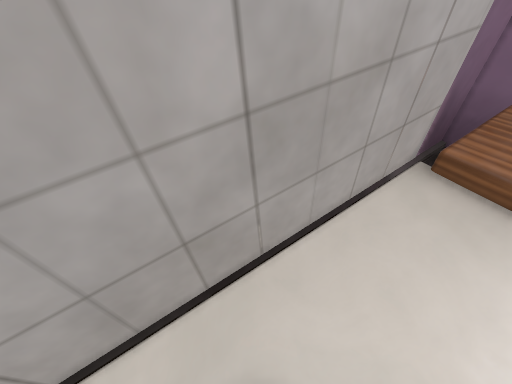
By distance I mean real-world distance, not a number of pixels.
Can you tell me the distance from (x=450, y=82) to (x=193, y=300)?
1573mm

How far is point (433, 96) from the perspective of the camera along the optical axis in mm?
715

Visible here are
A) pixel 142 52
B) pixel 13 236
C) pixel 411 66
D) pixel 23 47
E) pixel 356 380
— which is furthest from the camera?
pixel 411 66

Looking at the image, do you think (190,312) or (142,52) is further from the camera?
(190,312)

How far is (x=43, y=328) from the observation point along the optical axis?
0.396 metres

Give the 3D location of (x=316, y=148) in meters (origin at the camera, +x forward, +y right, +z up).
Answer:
(0.534, 0.138, 0.099)

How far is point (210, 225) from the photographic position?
483mm

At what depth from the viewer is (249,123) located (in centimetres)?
39.0

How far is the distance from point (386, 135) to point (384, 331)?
20.27 inches

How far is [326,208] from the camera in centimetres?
74.9

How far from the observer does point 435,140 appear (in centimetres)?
228.2

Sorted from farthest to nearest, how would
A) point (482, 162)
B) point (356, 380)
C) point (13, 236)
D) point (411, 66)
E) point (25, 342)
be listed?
1. point (482, 162)
2. point (411, 66)
3. point (356, 380)
4. point (25, 342)
5. point (13, 236)

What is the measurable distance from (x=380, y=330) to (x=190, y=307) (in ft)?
3.842

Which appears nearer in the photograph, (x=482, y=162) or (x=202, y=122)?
(x=202, y=122)

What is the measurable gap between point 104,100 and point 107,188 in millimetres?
118

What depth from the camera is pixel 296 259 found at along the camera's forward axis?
2.186 feet

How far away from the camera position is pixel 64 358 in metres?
0.468

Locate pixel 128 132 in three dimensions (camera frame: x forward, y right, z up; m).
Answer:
(0.294, -0.160, 0.074)

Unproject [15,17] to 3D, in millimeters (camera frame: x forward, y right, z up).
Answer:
(195, -199, 145)

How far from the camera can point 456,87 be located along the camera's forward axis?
183.8cm

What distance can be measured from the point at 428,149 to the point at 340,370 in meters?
2.486

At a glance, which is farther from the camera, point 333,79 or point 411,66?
point 411,66

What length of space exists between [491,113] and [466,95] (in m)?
0.244
